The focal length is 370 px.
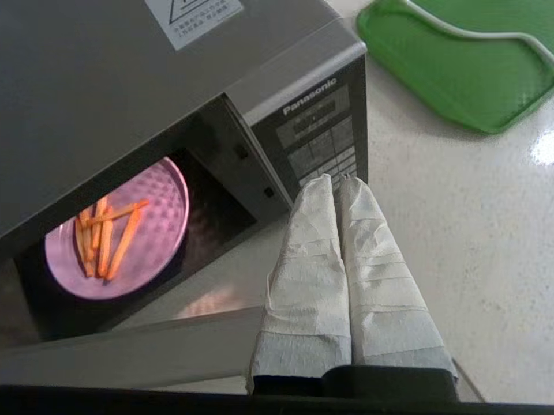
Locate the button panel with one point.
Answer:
[317, 144]

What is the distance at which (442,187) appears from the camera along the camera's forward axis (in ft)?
1.454

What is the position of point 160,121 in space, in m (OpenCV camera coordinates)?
(-0.070, -0.052, 0.229)

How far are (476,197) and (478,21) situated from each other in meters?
0.242

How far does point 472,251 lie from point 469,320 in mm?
78

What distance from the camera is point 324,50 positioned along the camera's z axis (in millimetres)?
217

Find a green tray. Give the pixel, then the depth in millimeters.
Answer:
(480,63), 461 millimeters

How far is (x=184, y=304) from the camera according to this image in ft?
1.578

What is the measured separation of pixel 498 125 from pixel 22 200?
1.587 ft

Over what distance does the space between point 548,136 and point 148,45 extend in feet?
1.492

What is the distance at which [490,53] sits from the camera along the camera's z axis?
46.1 centimetres

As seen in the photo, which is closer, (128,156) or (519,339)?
(128,156)

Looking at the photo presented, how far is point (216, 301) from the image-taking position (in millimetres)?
471

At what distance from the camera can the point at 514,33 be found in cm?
45.7

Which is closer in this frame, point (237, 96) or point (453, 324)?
point (237, 96)

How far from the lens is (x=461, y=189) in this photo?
17.26 inches

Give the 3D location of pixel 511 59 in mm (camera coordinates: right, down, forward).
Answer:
(299, -190, 454)

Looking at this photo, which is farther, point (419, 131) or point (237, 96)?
point (419, 131)

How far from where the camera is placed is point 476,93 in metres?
0.454
